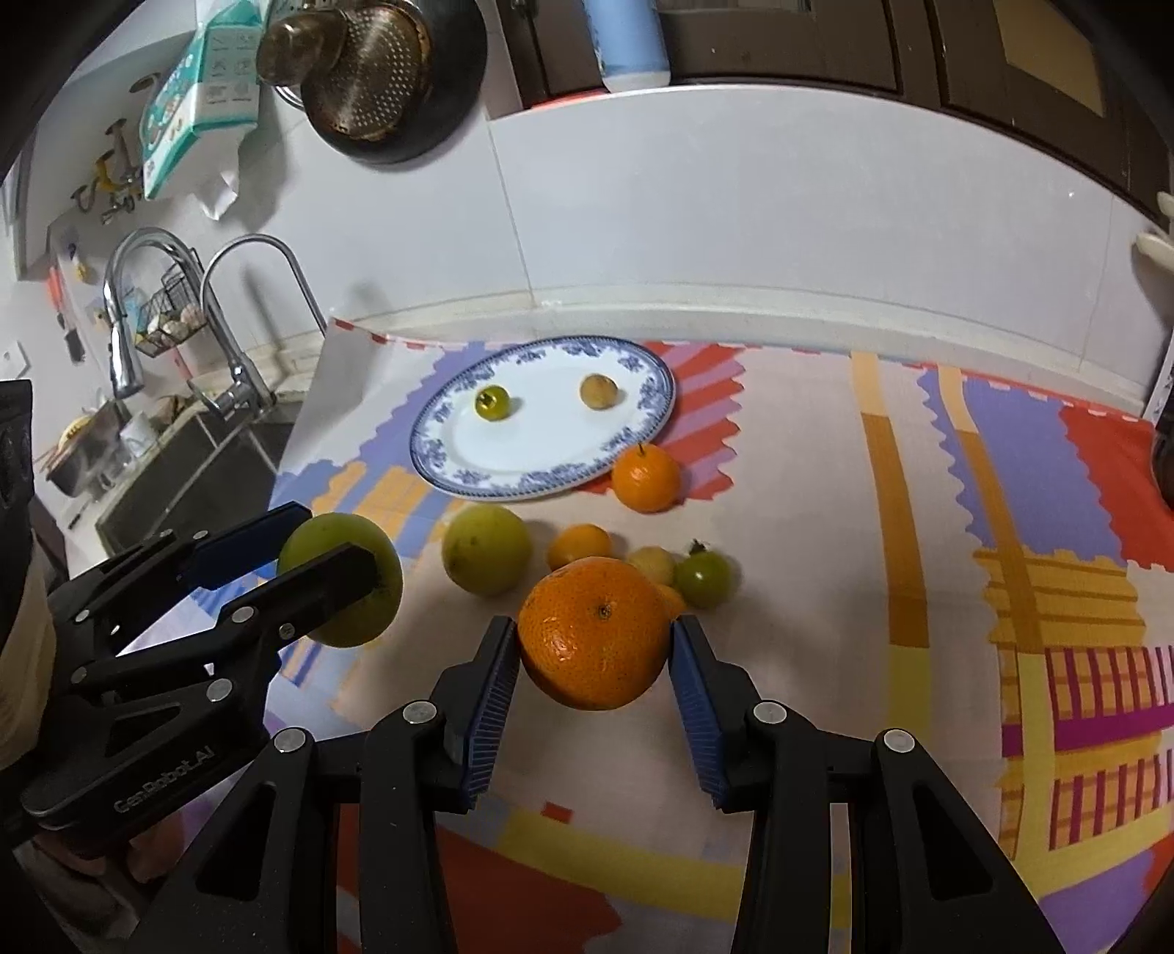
In this picture, how far from the camera is the green tomato?
[A] 3.5 in
[B] 5.3 in
[C] 8.2 in
[D] 12.5 in
C
In this picture, how far from the camera is the mandarin?
[A] 36.9 in
[B] 71.0 in
[C] 10.0 in
[D] 19.2 in
C
Would you say the green tomato is wider than 0.76 in?
[A] Yes
[B] No
A
Does the mandarin stretch wider than 3 in?
[A] No
[B] Yes
A
